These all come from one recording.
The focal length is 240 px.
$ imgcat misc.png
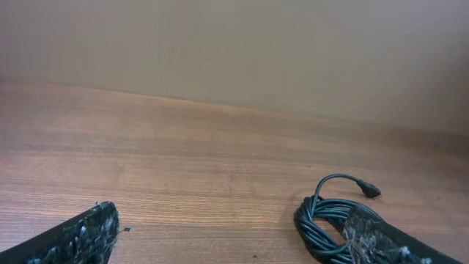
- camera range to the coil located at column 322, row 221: 34.0 cm
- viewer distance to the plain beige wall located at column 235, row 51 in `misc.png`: 56.8 cm
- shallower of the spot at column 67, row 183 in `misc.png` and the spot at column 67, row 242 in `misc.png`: the spot at column 67, row 242 in `misc.png`
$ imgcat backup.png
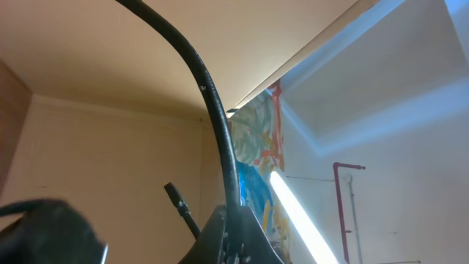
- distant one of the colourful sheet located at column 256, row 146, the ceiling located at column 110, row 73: the colourful sheet
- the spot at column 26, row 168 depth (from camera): 78.9 cm
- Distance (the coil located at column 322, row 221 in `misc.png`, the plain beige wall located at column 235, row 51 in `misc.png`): 41.3 cm
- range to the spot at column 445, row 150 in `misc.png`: 65.8 cm
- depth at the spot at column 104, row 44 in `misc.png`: 52.8 cm
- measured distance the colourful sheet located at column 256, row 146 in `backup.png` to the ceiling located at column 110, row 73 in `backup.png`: 207.3 cm
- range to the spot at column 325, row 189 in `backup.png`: 290.9 cm
